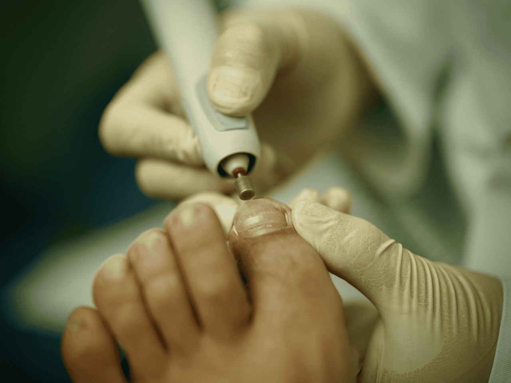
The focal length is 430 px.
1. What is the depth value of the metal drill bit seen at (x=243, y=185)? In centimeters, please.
Looking through the camera, the metal drill bit seen at (x=243, y=185) is about 15.5 cm away.
